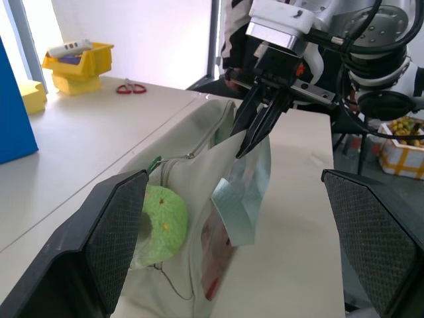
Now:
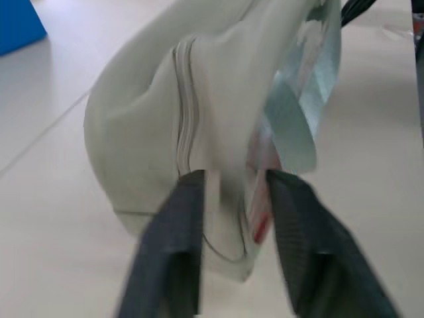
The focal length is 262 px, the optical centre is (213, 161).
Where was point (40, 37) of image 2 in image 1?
[32, 152]
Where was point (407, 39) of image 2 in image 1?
[326, 163]
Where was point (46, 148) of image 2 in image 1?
[18, 253]
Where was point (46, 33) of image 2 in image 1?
[37, 149]
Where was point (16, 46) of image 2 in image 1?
[9, 159]
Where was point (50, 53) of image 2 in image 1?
[37, 166]
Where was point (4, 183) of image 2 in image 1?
out of view
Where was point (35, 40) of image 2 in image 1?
[27, 154]
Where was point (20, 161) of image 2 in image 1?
out of view
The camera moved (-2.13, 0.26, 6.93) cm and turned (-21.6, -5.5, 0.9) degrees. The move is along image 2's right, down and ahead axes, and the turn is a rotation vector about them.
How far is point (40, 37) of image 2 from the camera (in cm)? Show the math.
Match in image 1: (32, 152)
Lens distortion: too large to triangulate
Estimated depth ≈ 41.3 cm
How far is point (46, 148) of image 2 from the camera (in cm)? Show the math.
Match in image 1: (18, 253)
Lens distortion: too large to triangulate
Estimated depth ≈ 27.2 cm
